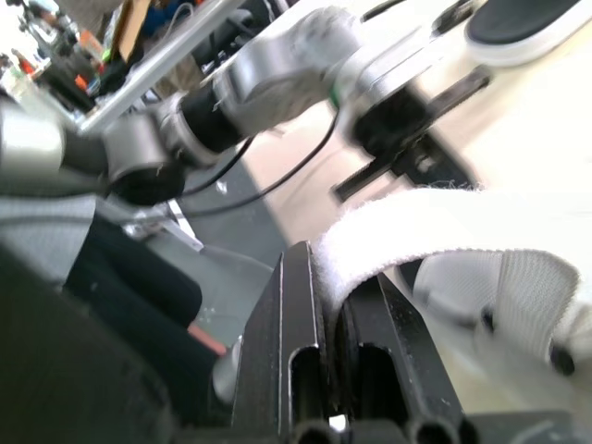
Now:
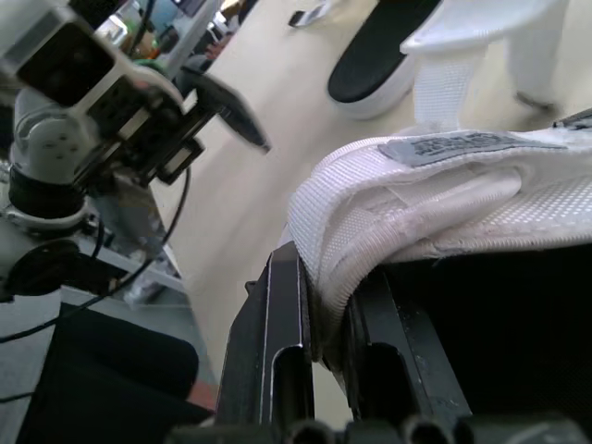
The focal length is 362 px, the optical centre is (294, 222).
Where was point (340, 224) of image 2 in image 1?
moved
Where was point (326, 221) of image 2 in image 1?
moved
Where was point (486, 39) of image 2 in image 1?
out of view
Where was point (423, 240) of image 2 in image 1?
moved
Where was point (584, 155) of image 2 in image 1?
out of view
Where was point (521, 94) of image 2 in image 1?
out of view
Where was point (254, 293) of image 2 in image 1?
on the gripper
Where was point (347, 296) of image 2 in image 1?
on the gripper
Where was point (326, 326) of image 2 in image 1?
on the gripper
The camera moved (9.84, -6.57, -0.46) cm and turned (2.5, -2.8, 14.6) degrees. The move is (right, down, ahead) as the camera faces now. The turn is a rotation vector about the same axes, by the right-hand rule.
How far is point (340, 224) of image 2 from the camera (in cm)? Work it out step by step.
In image 1: it moved, so can't triangulate
Estimated depth ≈ 7.1 cm
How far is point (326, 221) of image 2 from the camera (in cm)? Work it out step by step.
In image 1: it moved, so can't triangulate
Estimated depth ≈ 7.0 cm
